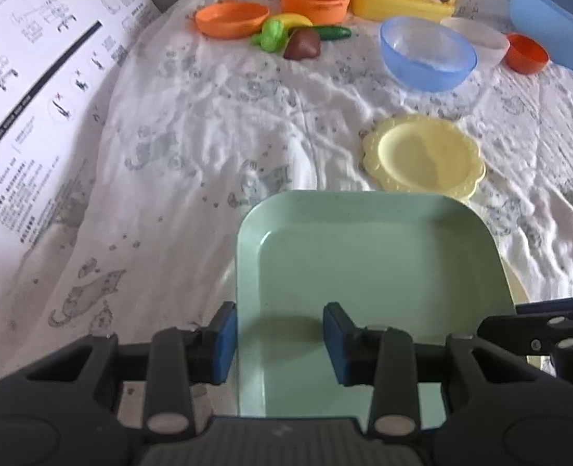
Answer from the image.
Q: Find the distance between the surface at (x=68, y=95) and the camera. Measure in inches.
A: 13.2
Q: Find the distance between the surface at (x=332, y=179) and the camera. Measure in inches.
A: 11.1
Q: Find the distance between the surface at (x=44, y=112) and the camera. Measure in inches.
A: 11.9
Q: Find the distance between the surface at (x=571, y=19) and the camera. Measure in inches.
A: 14.1
